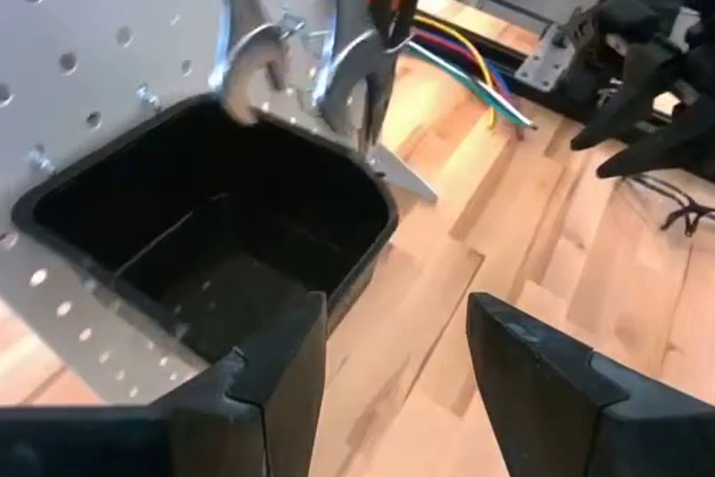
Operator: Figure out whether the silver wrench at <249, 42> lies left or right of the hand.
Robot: Left
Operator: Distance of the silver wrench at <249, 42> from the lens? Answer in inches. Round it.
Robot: 9 inches
